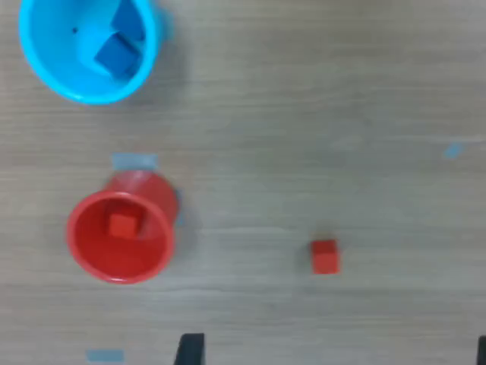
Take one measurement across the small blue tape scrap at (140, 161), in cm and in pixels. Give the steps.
True span ≈ 4.6 cm
Opposite edges: (112, 161), (158, 161)
Apparent span = 158 - 112 = 46 px
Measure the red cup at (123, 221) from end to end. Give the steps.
True span ≈ 10.4 cm
Opposite edges: (123, 172), (123, 283)
Apparent span = 283 - 172 = 111 px
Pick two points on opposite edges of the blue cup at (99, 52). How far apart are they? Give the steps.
True span ≈ 9.9 cm
Opposite edges: (24, 52), (158, 52)
Apparent span = 158 - 24 = 134 px
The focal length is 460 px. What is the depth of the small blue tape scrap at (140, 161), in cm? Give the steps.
Depth = focal length * true span / apparent span = 460 * 4.6 / 46 = 46.0 cm
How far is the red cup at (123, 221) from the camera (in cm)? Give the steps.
Depth = focal length * true span / apparent span = 460 * 10.4 / 111 = 43.1 cm
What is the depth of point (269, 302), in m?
0.53
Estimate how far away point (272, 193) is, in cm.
46.9
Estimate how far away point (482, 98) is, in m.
0.42
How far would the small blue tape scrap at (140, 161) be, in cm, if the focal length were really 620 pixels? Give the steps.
Depth = focal length * true span / apparent span = 620 * 4.6 / 46 = 62.0 cm
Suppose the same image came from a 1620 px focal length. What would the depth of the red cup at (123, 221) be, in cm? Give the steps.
Depth = focal length * true span / apparent span = 1620 * 10.4 / 111 = 151.8 cm
